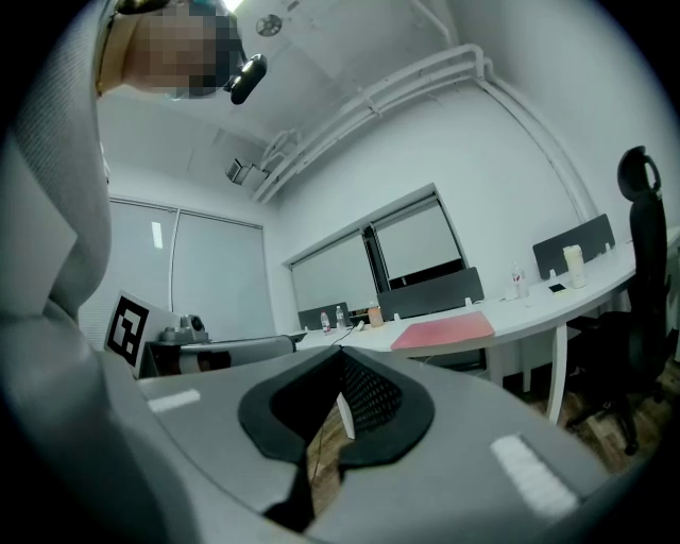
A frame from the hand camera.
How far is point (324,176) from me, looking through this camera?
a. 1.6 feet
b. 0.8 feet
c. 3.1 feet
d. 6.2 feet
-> d. 6.2 feet
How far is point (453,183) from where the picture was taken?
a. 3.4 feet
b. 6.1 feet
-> a. 3.4 feet
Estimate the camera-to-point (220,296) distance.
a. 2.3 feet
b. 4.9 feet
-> b. 4.9 feet
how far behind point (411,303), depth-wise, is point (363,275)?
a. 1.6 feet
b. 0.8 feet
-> a. 1.6 feet
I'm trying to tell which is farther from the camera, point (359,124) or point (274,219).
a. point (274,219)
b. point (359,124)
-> a. point (274,219)
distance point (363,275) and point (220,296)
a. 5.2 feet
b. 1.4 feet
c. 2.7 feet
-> a. 5.2 feet
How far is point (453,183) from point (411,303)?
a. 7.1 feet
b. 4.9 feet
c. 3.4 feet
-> c. 3.4 feet
